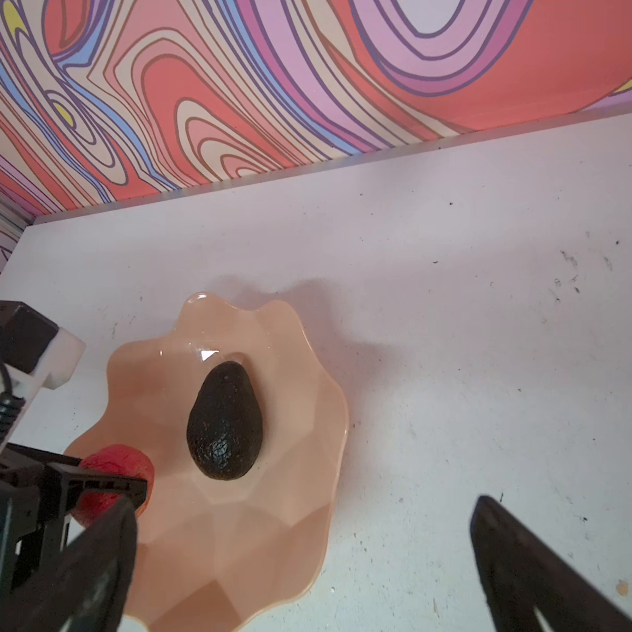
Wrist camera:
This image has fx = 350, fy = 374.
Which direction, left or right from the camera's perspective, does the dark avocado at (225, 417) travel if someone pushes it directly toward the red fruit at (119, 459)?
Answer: left
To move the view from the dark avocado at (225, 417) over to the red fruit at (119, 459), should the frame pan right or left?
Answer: left
